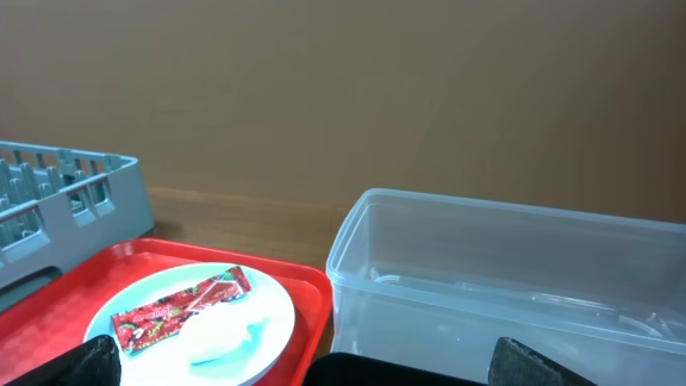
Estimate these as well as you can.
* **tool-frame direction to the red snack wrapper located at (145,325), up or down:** down
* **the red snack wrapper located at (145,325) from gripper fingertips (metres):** 0.313
